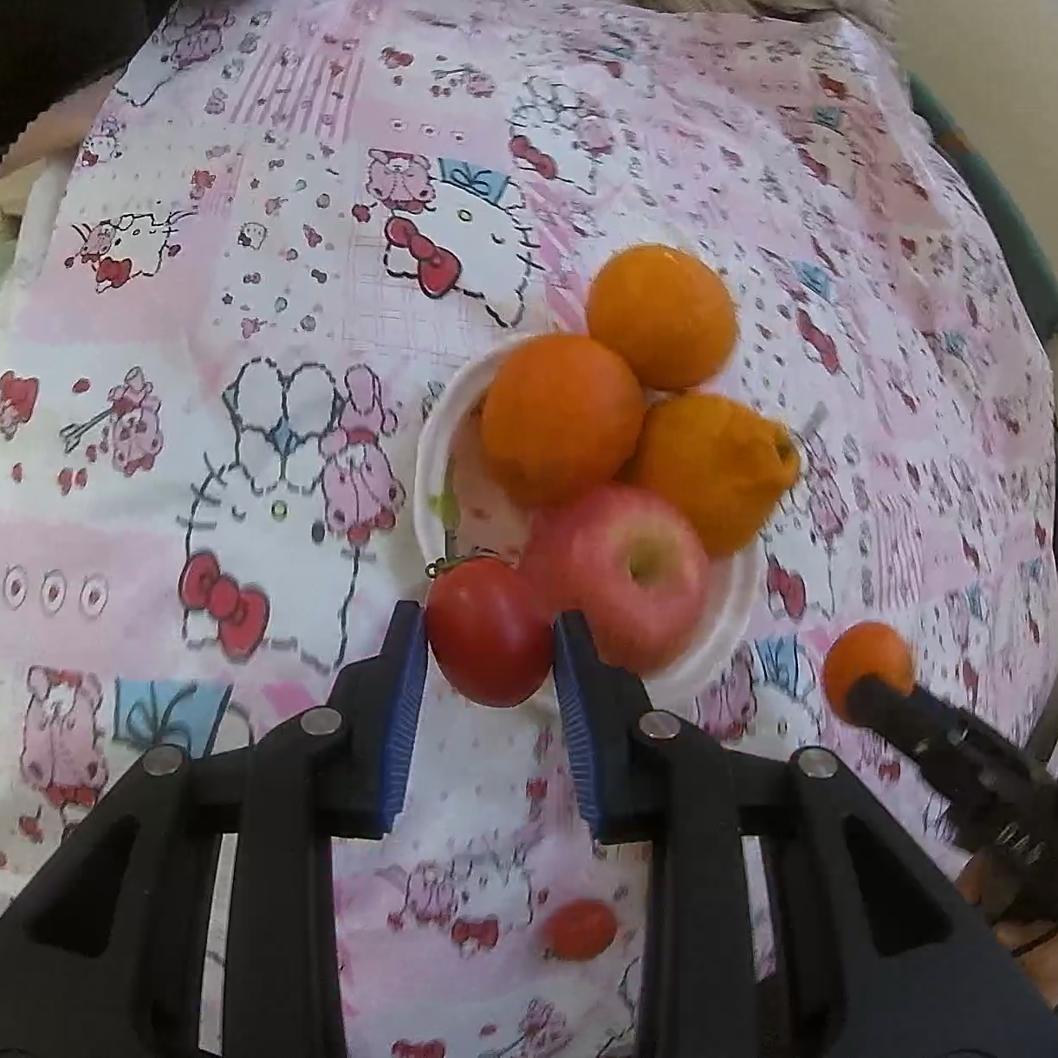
Question: Could you tell me the width of the red tomato in inches? No need to be exact. Answer in JSON.
Answer: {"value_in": 1}

Question: Give an estimate of the distance between the red tomato located at (490, 630) and the pink cartoon-print cloth located at (277, 296). Use inches. No need to be exact. Answer in JSON.
Answer: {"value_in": 8}

